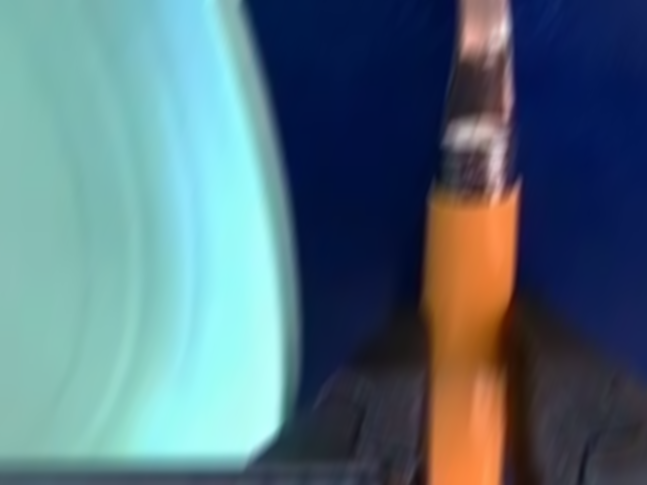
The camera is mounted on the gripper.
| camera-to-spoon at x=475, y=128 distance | 8.5 centimetres |
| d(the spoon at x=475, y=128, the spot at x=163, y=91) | 4.4 centimetres |
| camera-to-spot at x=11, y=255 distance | 12.1 centimetres |
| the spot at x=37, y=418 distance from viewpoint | 13.4 centimetres |
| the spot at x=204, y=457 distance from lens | 11.9 centimetres |
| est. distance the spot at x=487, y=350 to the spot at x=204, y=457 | 5.7 centimetres |
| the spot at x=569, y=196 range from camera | 9.9 centimetres |
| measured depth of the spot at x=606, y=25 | 8.8 centimetres |
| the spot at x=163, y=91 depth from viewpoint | 9.5 centimetres |
